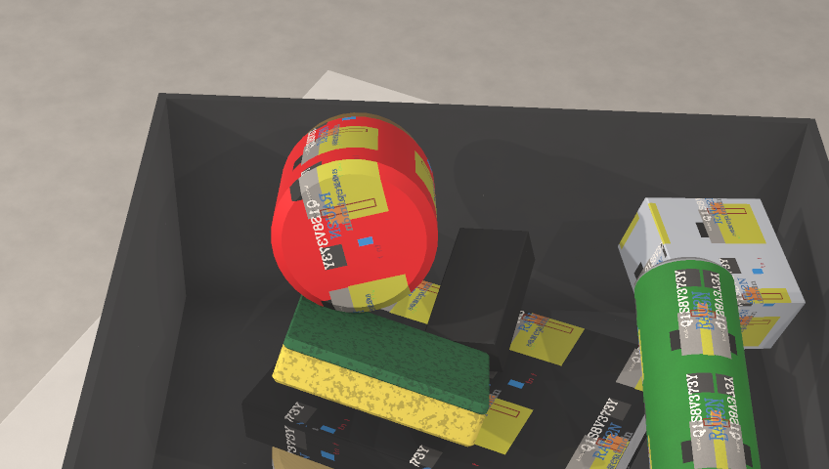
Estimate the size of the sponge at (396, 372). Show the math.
Physical size ≈ 10.8 cm
Edges: (287, 335), (488, 403)
Size in the image = √((488 − 287)² + (403 − 335)²) = 212 px
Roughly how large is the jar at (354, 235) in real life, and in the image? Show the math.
Physical size ≈ 11.6 cm
Edges: (354, 112), (354, 312)
Size in the image = 312 − 112 = 200 px
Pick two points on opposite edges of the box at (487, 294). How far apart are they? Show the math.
Physical size ≈ 4.7 cm
Edges: (442, 281), (521, 304)
Size in the image = √((521 − 442)² + (304 − 281)²) = 82 px
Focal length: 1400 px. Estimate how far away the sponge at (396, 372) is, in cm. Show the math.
Depth = focal length × physical size / size in the image = 1400 × 10.8 / 212 = 71.3 cm
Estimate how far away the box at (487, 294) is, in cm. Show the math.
Depth = focal length × physical size / size in the image = 1400 × 4.7 / 82 = 80.2 cm
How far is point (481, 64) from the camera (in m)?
2.53
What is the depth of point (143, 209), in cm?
78.4
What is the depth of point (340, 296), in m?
0.75
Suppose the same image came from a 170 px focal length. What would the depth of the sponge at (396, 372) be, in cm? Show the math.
Depth = focal length × physical size / size in the image = 170 × 10.8 / 212 = 8.7 cm
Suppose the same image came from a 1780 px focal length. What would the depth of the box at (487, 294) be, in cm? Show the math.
Depth = focal length × physical size / size in the image = 1780 × 4.7 / 82 = 102.0 cm
